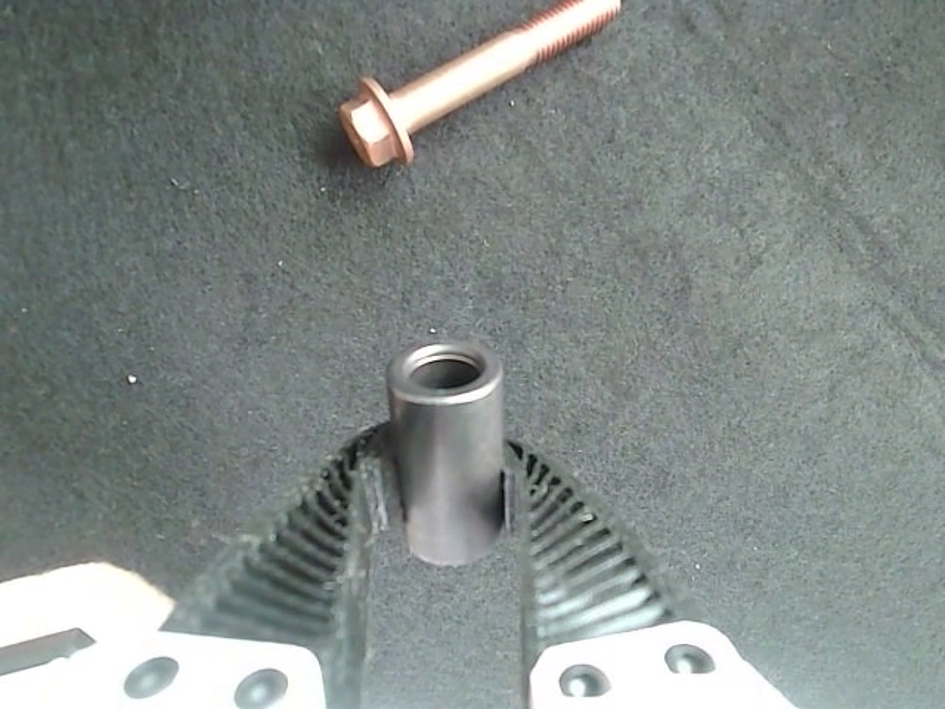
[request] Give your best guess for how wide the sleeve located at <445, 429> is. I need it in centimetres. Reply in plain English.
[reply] The width across the sleeve located at <445, 429> works out to 1.8 centimetres.
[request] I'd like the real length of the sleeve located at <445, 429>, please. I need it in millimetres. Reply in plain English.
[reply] The length of the sleeve located at <445, 429> is about 40 millimetres.
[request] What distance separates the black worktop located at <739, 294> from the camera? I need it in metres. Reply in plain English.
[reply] The distance from the camera to the black worktop located at <739, 294> is 0.199 metres.
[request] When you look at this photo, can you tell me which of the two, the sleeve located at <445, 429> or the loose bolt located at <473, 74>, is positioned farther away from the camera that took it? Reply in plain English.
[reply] Measured from the camera, the farther of the sleeve located at <445, 429> and the loose bolt located at <473, 74> is the loose bolt.
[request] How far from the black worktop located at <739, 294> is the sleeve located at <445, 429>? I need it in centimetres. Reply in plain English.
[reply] Going straight from the sleeve located at <445, 429> to the black worktop located at <739, 294> covers 12.9 centimetres.
